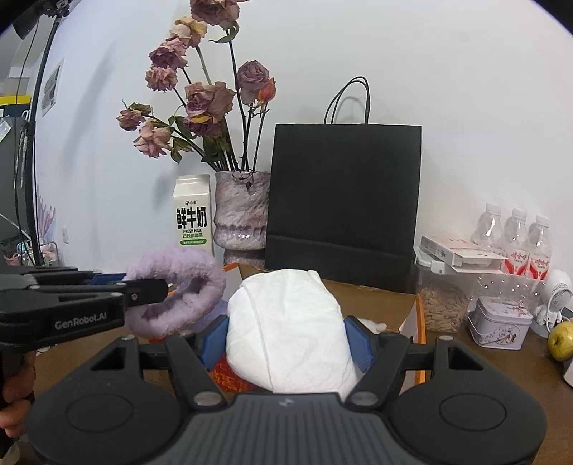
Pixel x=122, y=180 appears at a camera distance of 77 centimetres.
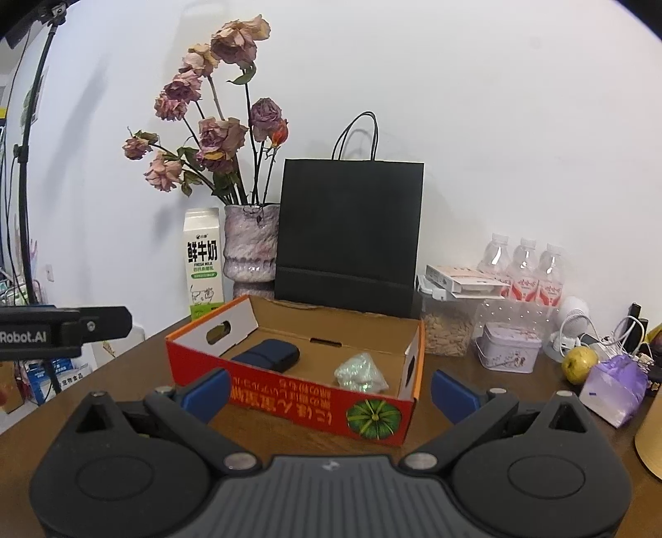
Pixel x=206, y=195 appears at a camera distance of 68 centimetres.
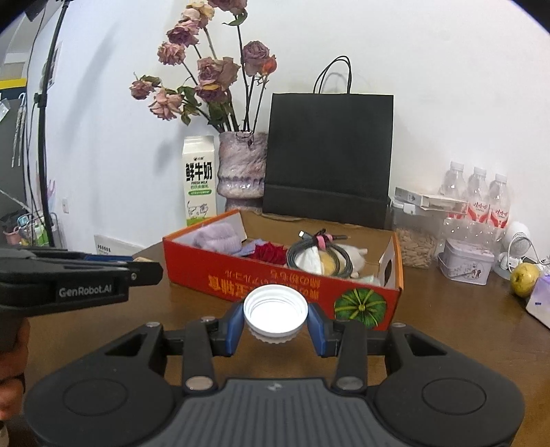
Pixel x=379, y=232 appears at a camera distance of 44 centimetres.
